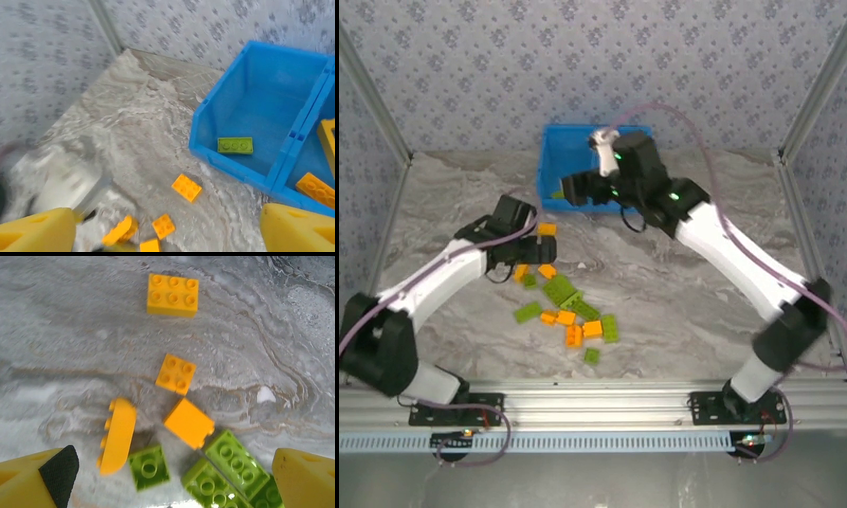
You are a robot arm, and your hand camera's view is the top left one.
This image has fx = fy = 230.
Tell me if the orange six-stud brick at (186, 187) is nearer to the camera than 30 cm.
No
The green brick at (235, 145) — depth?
Close to 43.5 cm.
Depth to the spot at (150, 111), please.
56.2 cm or so.
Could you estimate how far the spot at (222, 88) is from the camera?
Looks like 40.9 cm.
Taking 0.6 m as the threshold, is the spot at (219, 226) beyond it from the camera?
No
